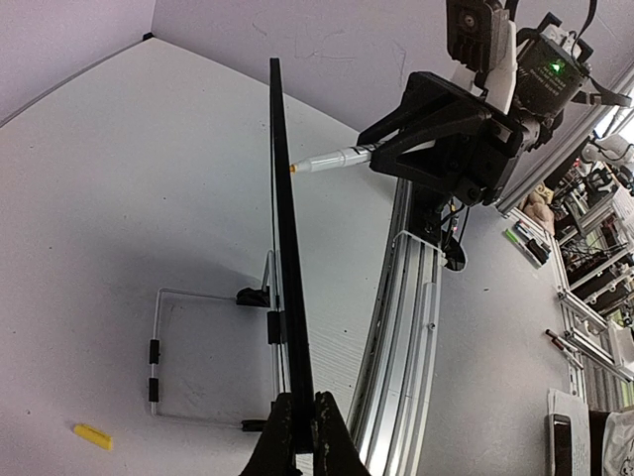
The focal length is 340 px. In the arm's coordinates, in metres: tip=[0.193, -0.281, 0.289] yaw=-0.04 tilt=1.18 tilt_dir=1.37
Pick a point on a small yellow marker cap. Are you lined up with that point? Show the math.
Small yellow marker cap: at (82, 430)
Going straight down, the gripper lands at: (212, 445)
Gap right in the image ≈ -0.140 m
Gap up in the image ≈ -0.015 m (measured parallel to the ground, though from here the point appears above the landing spot)
Image right, in the arm's axes = (cos(yaw), sin(yaw)) = (cos(-0.04), sin(-0.04)) = (0.999, -0.040)
Image up, in the arm's axes = (-sin(yaw), cos(yaw)) = (0.040, 0.999)
Move = gap right × image right + gap up × image up = -0.140 × (0.999, -0.040) + (-0.015) × (0.040, 0.999) = (-0.140, -0.009) m
Goal = tip + move = (0.193, -0.281) + (-0.140, -0.009) = (0.053, -0.290) m
Distance to move = √((-0.140)² + (-0.009)²) = 0.140 m
Lined up (within 0.02 m)? 0.140 ≥ 0.02, so no
